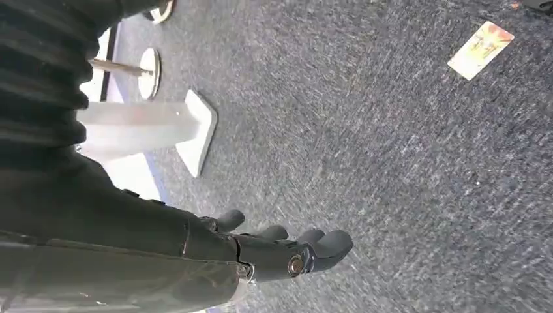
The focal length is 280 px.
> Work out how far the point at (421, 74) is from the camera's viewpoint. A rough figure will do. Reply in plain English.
The depth is 64 cm.
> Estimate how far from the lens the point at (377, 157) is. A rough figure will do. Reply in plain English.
Maybe 72 cm.
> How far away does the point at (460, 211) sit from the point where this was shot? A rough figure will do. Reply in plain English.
That's 58 cm.
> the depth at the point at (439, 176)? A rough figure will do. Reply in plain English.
Approximately 61 cm.
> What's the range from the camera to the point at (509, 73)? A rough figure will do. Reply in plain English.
53 cm, roughly.
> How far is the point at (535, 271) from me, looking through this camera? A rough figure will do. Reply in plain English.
Looks like 50 cm.
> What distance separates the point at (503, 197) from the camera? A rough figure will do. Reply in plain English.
About 53 cm.
